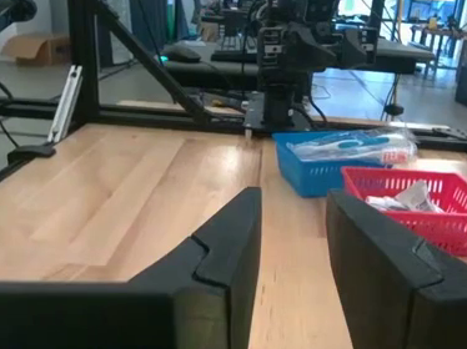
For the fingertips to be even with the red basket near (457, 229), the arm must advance 260 millimetres.
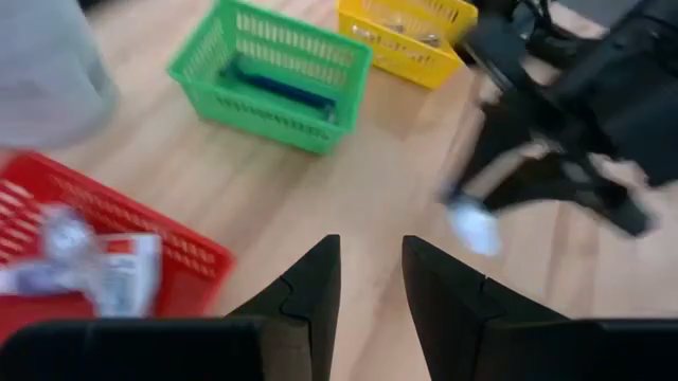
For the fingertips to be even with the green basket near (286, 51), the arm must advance 272 millimetres.
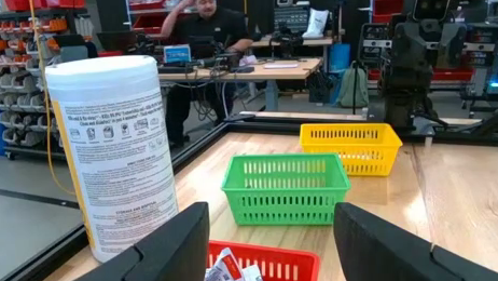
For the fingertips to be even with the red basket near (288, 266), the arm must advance 156 millimetres.
